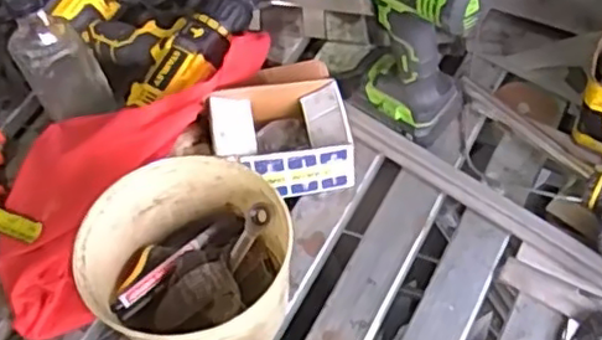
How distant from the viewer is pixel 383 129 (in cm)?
75.2

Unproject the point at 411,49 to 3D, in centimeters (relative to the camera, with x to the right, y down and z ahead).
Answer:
(10.2, -11.1, 67.5)

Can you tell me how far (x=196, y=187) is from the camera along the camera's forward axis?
2.189 feet

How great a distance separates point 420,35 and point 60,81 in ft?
1.152

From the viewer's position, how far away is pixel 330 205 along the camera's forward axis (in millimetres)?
743

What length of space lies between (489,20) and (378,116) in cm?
19.6

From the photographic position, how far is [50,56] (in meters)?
0.716

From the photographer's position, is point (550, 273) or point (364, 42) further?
point (364, 42)

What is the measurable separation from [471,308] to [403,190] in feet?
0.450

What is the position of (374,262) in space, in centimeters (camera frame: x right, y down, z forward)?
(7.0, 8.6, 69.9)

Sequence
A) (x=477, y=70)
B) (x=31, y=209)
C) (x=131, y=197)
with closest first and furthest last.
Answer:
(x=131, y=197) < (x=31, y=209) < (x=477, y=70)

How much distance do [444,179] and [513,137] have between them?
0.089m

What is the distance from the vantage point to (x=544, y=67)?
0.779 m

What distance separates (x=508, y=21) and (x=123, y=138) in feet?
1.436

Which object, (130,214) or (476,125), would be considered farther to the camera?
(476,125)

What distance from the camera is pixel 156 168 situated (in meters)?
0.644

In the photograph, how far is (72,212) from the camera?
702 millimetres

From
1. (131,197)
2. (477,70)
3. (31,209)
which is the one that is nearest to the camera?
(131,197)

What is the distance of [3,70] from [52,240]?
0.811 ft

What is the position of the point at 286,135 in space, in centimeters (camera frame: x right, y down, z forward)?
(-1.3, -3.4, 74.7)

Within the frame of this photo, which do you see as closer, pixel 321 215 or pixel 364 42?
pixel 321 215

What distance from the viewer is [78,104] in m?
0.787

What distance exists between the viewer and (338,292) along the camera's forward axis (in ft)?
2.266
